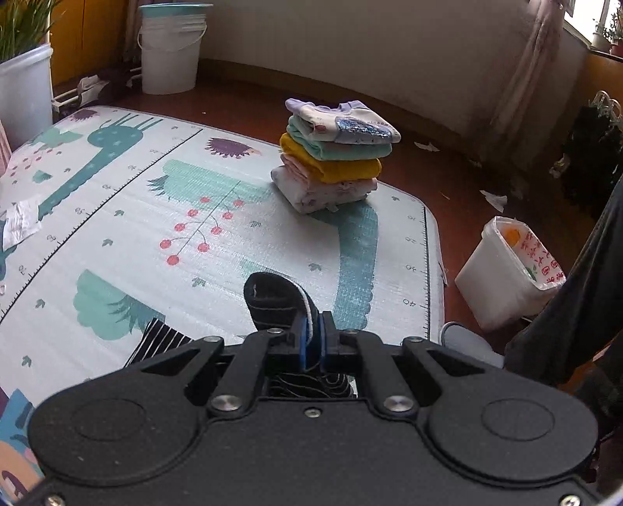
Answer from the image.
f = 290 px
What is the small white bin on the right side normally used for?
It is normally used for collecting rubbish.
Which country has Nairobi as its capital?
Kenya
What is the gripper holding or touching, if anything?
Dark fabric with white stripes
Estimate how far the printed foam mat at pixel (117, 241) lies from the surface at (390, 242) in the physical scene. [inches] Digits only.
23.1
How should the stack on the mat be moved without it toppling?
Support it from underneath and keep it level
